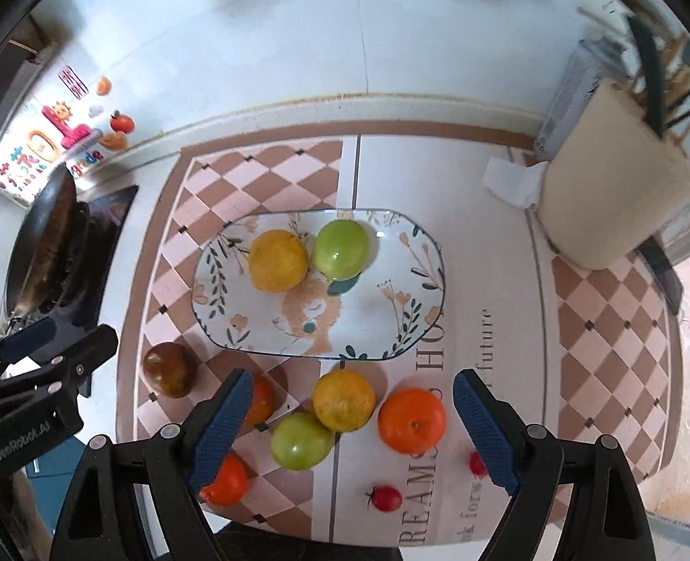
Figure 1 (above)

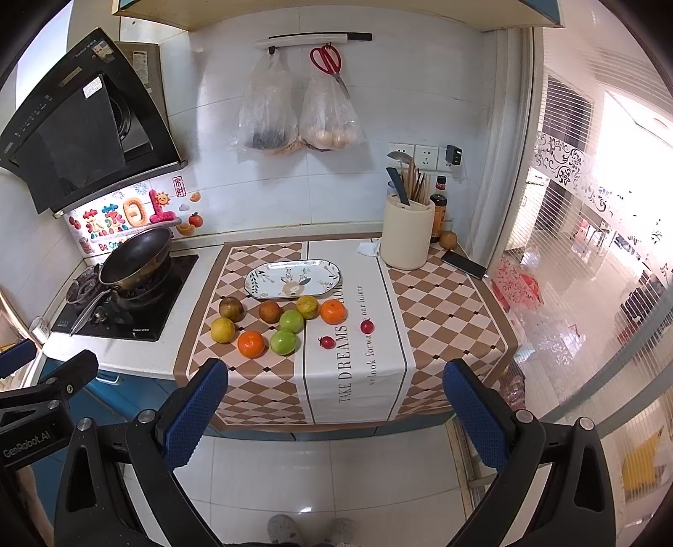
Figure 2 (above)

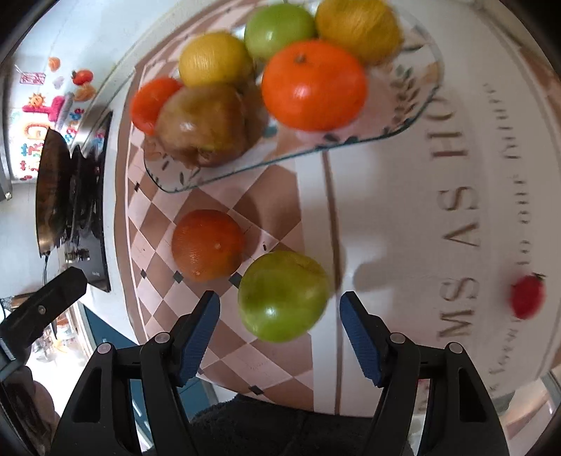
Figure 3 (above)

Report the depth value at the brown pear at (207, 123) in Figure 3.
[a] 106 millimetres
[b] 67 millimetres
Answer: [a]
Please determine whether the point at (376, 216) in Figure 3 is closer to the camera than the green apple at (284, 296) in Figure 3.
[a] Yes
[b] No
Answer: [b]
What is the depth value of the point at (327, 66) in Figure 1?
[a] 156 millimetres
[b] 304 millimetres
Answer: [b]
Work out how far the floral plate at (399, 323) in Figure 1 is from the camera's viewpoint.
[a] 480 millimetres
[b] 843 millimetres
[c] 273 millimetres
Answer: [c]
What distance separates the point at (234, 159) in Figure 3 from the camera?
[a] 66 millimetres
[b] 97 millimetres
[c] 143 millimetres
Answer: [c]
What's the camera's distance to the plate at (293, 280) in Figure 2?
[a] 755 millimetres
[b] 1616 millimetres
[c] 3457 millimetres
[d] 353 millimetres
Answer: [a]
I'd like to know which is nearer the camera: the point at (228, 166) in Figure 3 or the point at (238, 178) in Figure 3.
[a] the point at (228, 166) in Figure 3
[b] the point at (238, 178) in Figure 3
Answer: [a]
